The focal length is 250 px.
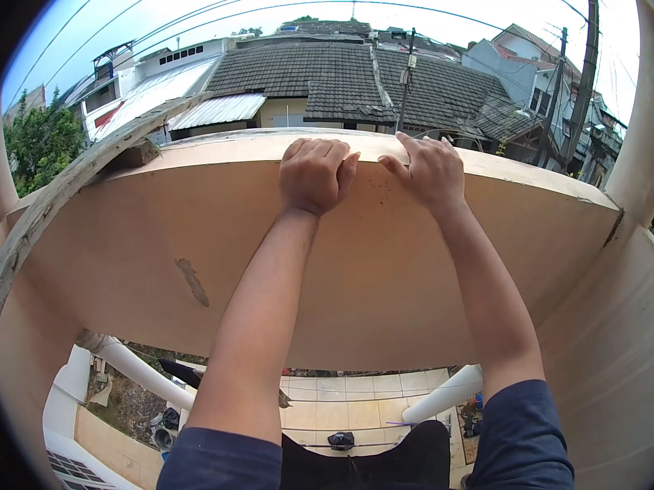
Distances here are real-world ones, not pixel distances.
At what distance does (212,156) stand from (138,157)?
18.7cm

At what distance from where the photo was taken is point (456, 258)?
0.317 metres

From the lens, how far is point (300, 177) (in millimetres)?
334

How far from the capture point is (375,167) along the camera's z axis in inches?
14.37

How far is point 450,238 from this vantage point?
320mm

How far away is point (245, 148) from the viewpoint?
40.8 cm

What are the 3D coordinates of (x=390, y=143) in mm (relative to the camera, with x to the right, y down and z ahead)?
(113, -187, 421)

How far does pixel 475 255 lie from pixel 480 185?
0.156 meters

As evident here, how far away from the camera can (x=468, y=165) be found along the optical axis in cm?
38.6

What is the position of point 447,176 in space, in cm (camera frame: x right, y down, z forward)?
(17.3, -10.1, 32.5)

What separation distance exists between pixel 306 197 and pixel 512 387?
0.378 metres

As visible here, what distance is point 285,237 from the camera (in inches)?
12.10

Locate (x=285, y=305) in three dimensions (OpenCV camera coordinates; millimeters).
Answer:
(-44, 63, 256)

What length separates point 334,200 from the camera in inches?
14.04

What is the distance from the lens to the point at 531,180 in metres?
0.365
